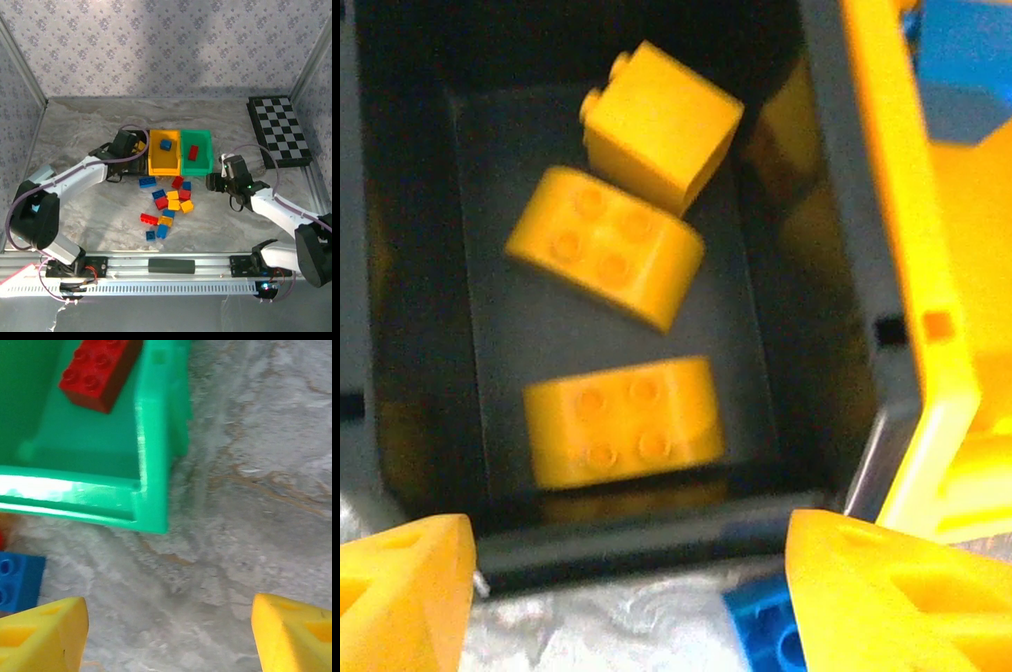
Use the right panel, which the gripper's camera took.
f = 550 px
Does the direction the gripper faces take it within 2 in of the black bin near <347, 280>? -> No.
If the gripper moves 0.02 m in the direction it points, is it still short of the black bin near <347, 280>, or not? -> Yes.
